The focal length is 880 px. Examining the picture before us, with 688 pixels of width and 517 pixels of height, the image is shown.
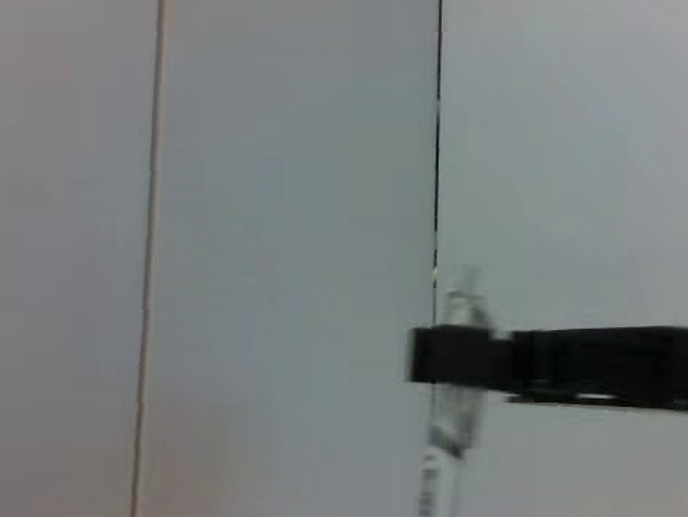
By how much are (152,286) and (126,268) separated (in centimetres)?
2.3

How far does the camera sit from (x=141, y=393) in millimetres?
499

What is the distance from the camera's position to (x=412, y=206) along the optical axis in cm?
81.9

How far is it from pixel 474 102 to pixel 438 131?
44 mm

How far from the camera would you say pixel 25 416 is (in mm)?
431

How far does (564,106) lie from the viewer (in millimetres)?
828

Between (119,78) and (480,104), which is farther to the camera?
(480,104)

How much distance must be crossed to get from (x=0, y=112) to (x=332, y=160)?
30.9 cm

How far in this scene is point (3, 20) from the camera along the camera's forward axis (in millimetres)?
430

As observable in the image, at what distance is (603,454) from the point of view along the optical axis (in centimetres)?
76.9

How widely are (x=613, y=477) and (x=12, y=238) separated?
1.812 feet

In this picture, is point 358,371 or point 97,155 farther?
point 358,371

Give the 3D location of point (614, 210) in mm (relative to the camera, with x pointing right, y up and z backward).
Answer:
(242, 43, -796)

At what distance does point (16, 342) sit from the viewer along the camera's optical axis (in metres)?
0.43

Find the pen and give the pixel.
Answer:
(442,475)

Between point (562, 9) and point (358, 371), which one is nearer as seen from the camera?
point (358, 371)

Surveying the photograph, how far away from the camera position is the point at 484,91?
0.86m

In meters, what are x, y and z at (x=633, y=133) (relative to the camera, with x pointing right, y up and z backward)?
(0.258, 0.111, -0.798)
